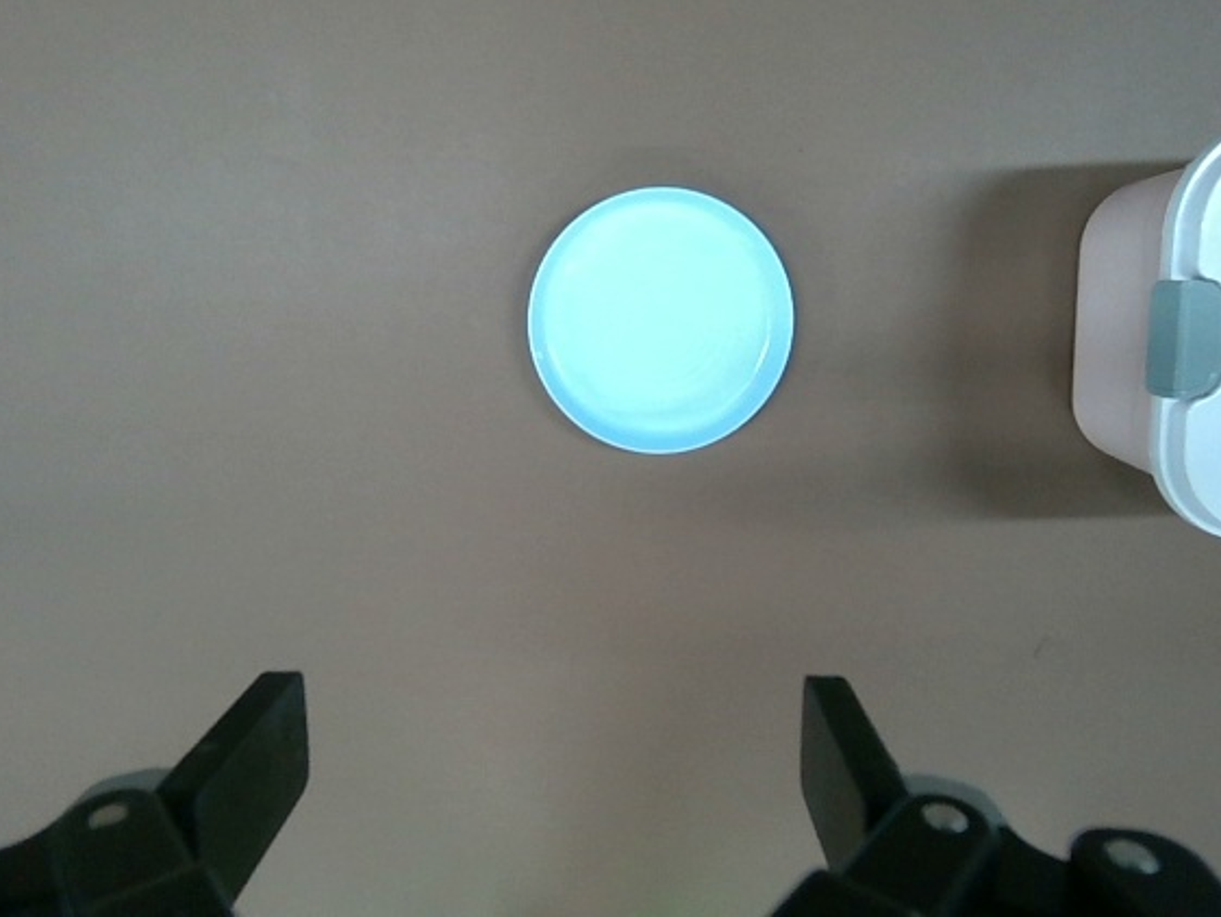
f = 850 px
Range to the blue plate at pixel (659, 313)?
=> Looks like 602 mm.
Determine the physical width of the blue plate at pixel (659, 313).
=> Maybe 185 mm.
